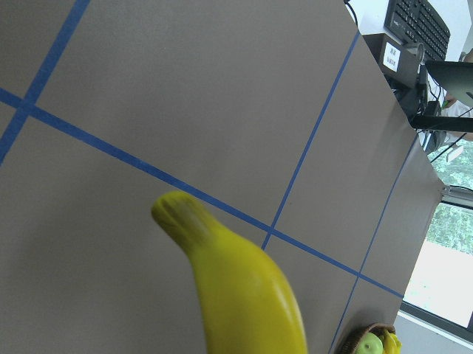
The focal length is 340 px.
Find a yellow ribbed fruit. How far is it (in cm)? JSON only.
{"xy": [248, 304], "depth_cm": 14.9}
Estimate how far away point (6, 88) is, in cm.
28.7
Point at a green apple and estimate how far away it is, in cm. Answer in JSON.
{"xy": [370, 342], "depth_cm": 85.5}
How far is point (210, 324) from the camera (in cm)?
15.5
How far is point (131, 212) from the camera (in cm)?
39.1
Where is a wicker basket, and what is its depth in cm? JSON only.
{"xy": [353, 339], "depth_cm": 86.6}
